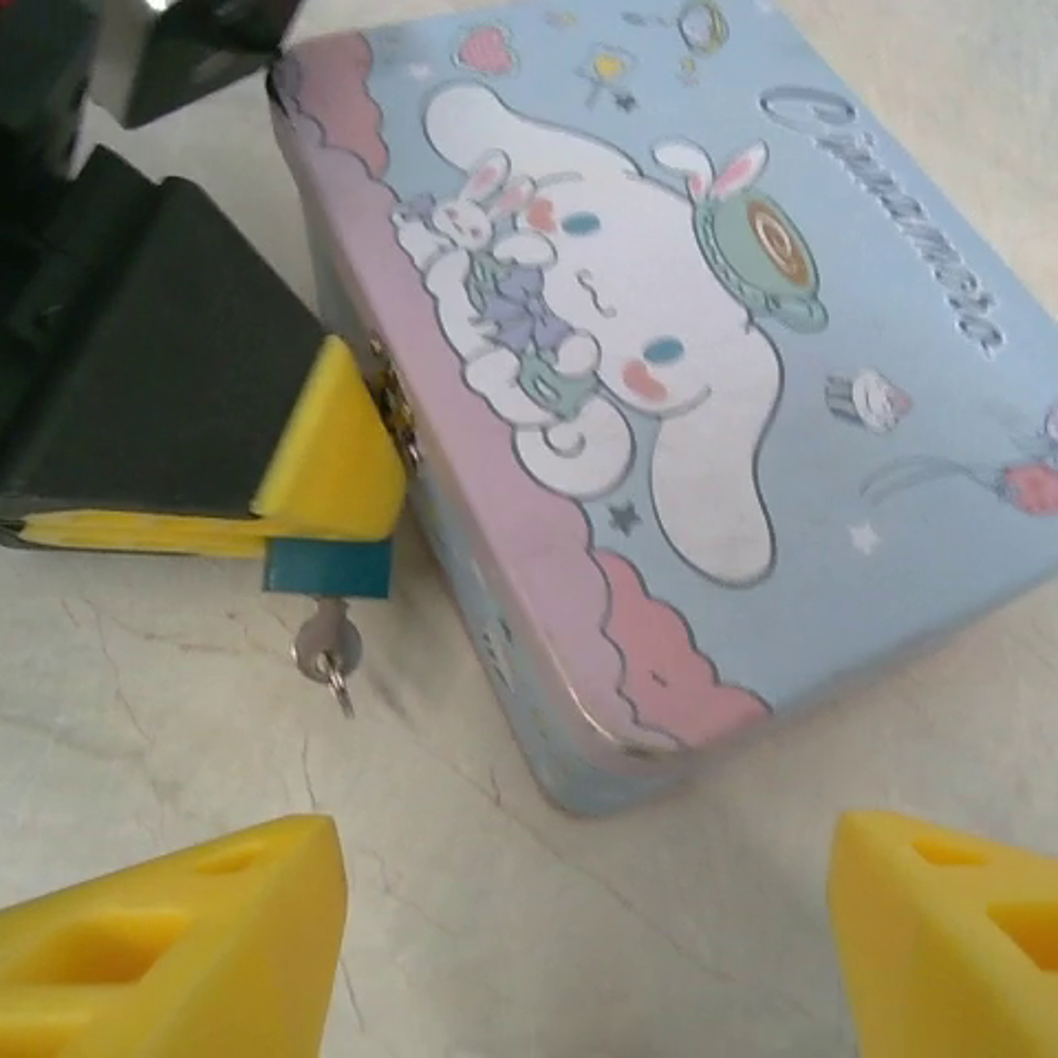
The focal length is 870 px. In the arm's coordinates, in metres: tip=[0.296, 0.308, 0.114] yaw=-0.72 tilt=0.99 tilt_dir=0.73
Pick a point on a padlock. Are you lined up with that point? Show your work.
Padlock: pixel (329, 567)
Going straight down, the gripper lands at: (502, 940)
Offset right in the picture ≈ -0.039 m
Offset up in the picture ≈ 0.063 m
Picture right, in the arm's axes = (cos(yaw), sin(yaw)) = (cos(-0.72), sin(-0.72)) = (0.752, -0.659)
Picture up, in the arm's axes = (-sin(yaw), cos(yaw)) = (0.659, 0.752)
Move = offset right × picture right + offset up × picture up = -0.039 × (0.752, -0.659) + 0.063 × (0.659, 0.752) = (0.012, 0.073) m
Target = tip + move = (0.296, 0.308) + (0.012, 0.073) = (0.308, 0.381) m
Length of the move = √(0.012² + 0.073²) = 0.074 m
Lined up (within 0.02 m)? 0.074 ≥ 0.02, so no
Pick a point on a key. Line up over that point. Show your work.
Key: pixel (329, 646)
Going straight down, the gripper lands at: (502, 940)
Offset right in the picture ≈ -0.039 m
Offset up in the picture ≈ 0.052 m
Picture right, in the arm's axes = (cos(yaw), sin(yaw)) = (cos(-0.72), sin(-0.72)) = (0.752, -0.659)
Picture up, in the arm's axes = (-sin(yaw), cos(yaw)) = (0.659, 0.752)
Move = offset right × picture right + offset up × picture up = -0.039 × (0.752, -0.659) + 0.052 × (0.659, 0.752) = (0.005, 0.065) m
Target = tip + move = (0.296, 0.308) + (0.005, 0.065) = (0.301, 0.373) m
Length of the move = √(0.005² + 0.065²) = 0.065 m
Lined up to begin with (within 0.02 m)? 0.065 ≥ 0.02, so no
